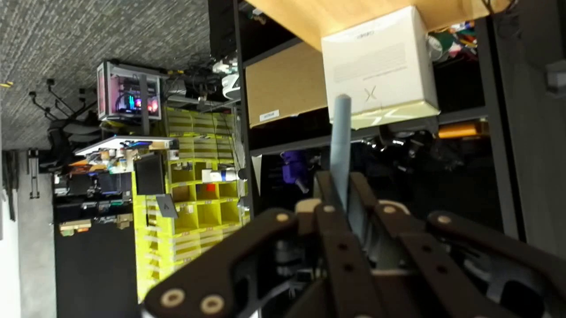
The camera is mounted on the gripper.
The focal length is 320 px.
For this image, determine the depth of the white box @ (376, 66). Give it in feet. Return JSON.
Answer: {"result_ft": 1.7}
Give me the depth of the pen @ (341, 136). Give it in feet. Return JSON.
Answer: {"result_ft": 0.5}
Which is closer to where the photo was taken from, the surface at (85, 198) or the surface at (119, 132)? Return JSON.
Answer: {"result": "surface at (119, 132)"}
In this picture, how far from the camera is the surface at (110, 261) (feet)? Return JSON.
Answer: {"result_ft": 16.8}
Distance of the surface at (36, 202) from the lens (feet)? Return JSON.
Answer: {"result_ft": 15.8}
